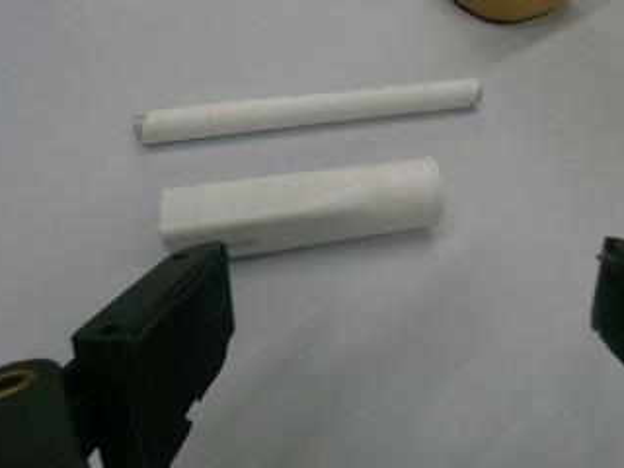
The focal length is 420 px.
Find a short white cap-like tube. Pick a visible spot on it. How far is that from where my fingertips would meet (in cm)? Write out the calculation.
Where the fingertips would meet: pixel (407, 258), depth ≈ 11.2 cm
Short white cap-like tube: pixel (272, 213), depth ≈ 12.8 cm
Ahead = object depth − fingertip depth = 12.8 − 11.2 = 1.6 cm
Right of the fingertips ≈ -4.0 cm
Down from the fingertips ≈ -1.3 cm
Total distance = √(ahead² + right² + down²) = √(1.6² + (-4.0)² + (-1.3)²) = 4.5 cm
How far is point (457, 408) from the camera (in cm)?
11.8
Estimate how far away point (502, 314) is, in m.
0.14
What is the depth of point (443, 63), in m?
0.21
